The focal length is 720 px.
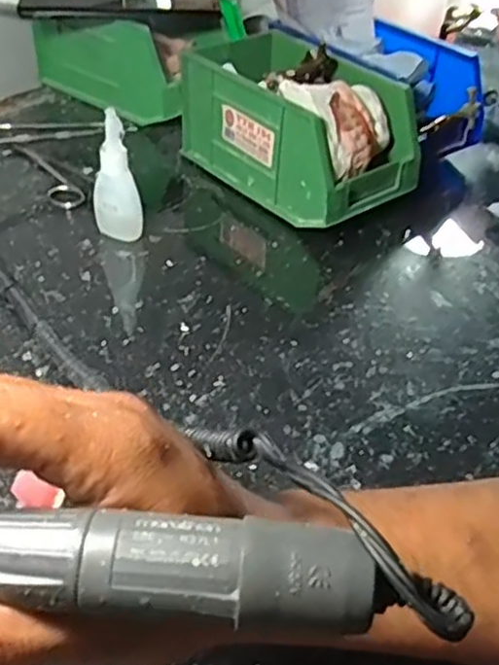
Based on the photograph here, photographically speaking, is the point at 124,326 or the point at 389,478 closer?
the point at 389,478

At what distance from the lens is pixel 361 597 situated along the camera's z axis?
176 millimetres

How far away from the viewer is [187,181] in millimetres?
568

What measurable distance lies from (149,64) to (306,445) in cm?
37.9

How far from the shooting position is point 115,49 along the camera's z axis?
2.012ft

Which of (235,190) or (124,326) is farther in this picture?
(235,190)

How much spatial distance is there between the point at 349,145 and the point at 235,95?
3.70 inches

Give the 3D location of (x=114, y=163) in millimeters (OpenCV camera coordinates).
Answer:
(-87, -108, 466)

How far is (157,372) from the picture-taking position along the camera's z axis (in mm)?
399

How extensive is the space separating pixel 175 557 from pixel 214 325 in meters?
0.261

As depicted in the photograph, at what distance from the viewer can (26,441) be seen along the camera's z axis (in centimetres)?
18.2

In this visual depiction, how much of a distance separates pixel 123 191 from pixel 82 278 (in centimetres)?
6.5

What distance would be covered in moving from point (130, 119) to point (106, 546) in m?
0.523

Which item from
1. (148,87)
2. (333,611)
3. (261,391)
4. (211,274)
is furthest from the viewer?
(148,87)

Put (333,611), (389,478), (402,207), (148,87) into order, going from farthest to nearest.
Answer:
1. (148,87)
2. (402,207)
3. (389,478)
4. (333,611)

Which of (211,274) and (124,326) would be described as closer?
(124,326)

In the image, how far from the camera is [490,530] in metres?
0.249

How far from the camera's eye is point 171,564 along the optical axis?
0.583ft

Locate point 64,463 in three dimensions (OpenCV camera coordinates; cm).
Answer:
(-4.8, 3.4, 18.9)

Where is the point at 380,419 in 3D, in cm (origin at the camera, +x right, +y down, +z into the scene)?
(6.9, 4.6, 37.8)

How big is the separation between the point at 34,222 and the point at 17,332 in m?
0.122

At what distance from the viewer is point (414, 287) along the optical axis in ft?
1.537

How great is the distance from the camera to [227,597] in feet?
0.576
